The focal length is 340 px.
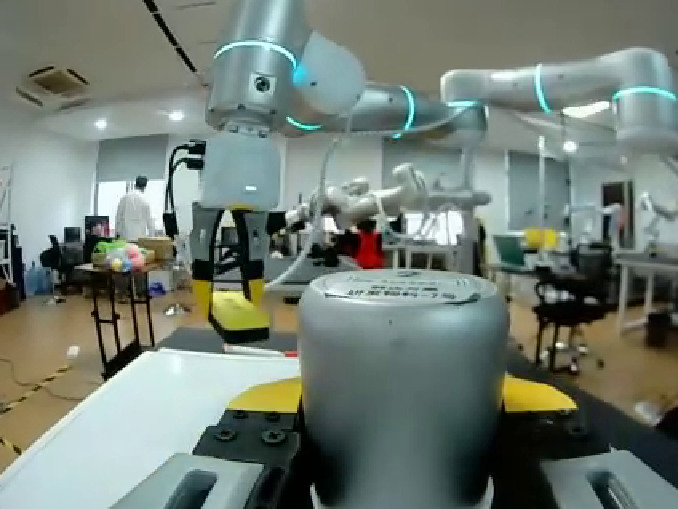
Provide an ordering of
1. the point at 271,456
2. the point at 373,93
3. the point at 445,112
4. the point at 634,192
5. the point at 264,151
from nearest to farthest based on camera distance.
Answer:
the point at 271,456
the point at 264,151
the point at 373,93
the point at 445,112
the point at 634,192

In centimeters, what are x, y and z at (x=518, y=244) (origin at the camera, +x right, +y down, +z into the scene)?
(127.3, -6.4, 217.4)

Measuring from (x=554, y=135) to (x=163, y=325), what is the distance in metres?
5.557

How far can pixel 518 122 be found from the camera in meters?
3.885

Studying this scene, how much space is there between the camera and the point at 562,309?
1911mm

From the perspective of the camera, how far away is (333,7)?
2.074 m

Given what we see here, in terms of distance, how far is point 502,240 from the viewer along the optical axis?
2.301m

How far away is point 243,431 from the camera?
76 mm

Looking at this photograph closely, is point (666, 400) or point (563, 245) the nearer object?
point (666, 400)

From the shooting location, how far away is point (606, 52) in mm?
1903

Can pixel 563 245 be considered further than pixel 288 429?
Yes

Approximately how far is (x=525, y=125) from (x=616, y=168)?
1.928m

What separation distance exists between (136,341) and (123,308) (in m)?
1.341

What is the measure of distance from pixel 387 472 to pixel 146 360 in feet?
1.808

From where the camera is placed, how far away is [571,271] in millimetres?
1813

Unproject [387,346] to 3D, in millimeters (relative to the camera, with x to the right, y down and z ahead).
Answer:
(9, 18, 64)

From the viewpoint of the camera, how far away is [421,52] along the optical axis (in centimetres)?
267.8

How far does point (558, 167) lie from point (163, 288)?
20.680 ft

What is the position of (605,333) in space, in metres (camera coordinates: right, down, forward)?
(2.488, 0.825, 2.447)

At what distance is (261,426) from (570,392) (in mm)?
452

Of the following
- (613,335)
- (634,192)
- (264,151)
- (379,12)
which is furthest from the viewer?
(634,192)

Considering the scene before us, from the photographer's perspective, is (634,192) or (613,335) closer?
(613,335)

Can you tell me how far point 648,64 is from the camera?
0.302 m
